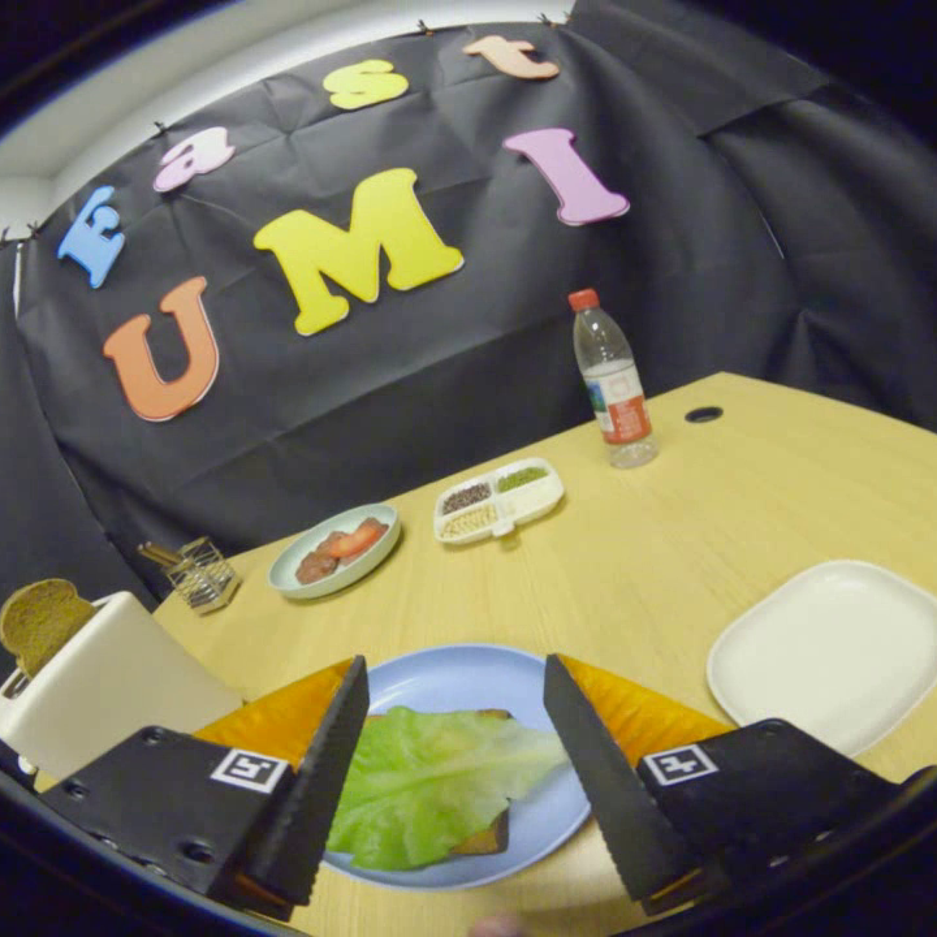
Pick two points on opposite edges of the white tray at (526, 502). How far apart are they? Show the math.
Real size ≈ 16.9 cm
Edges: (432, 525), (559, 480)
Size in pixels = sqrt((559 - 432)^2 + (525 - 480)^2) = 135 px
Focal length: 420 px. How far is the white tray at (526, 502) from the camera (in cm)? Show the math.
Depth = focal length * real size / size in pixels = 420 * 16.9 / 135 = 52.6 cm
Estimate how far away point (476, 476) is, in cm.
65.6
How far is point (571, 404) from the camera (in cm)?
81.8
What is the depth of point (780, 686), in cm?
14.2
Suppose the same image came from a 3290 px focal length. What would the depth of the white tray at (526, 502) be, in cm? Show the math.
Depth = focal length * real size / size in pixels = 3290 * 16.9 / 135 = 411.9 cm
